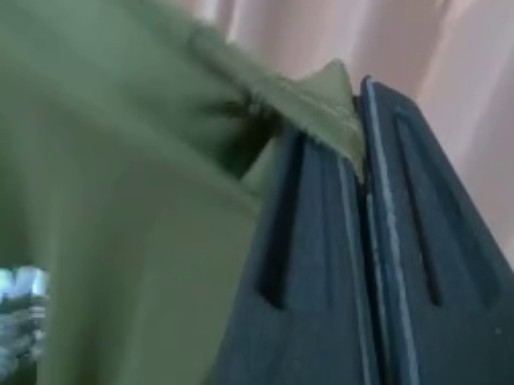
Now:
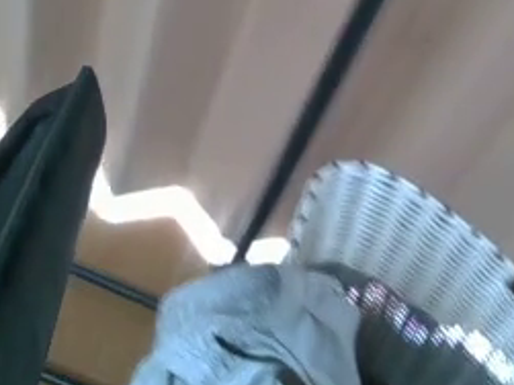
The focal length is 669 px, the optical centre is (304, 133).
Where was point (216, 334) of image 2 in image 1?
out of view
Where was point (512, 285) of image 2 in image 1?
out of view
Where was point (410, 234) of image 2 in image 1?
out of view
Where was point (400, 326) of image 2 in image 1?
out of view
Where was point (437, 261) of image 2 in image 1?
out of view
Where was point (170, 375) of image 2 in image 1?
out of view
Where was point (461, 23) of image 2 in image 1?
out of view
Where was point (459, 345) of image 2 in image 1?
out of view
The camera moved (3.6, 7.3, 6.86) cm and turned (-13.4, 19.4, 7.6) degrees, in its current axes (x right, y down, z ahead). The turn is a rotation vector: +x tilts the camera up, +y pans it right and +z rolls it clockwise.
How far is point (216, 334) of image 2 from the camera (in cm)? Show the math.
Match in image 1: out of view, so can't triangulate
Estimated depth ≈ 49.5 cm
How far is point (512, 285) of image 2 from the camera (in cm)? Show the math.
Match in image 1: out of view, so can't triangulate
Estimated depth ≈ 66.9 cm
